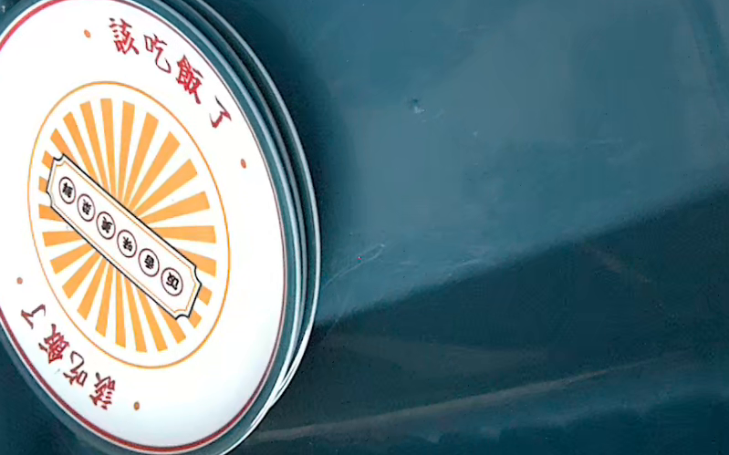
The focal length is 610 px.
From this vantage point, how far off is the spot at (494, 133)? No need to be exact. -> Depth: 20 cm.
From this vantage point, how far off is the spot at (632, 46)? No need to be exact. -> Depth: 18 cm.
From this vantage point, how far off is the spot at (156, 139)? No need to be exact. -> Depth: 22 cm.
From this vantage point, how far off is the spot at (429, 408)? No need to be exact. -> Depth: 23 cm.
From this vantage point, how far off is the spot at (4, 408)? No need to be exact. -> Depth: 28 cm.
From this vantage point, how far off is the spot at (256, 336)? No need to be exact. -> Depth: 22 cm.
